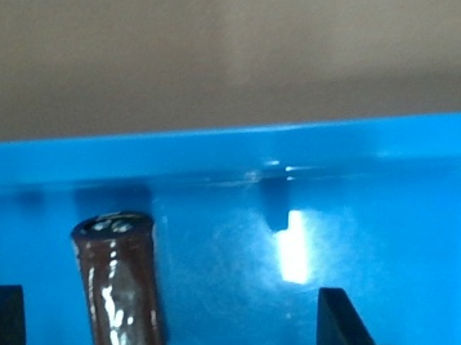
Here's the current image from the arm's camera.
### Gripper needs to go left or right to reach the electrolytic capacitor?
Looks like left.

